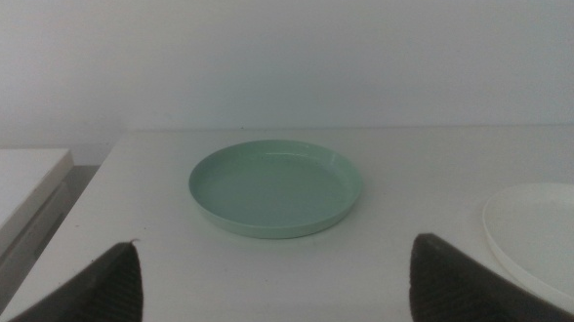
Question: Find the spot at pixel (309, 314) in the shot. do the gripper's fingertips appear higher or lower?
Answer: Higher.

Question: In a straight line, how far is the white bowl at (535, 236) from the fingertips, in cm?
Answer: 37.1 centimeters.

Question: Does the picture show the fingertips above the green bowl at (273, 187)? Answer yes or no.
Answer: No.

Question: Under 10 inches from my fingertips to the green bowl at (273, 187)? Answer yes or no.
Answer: No.

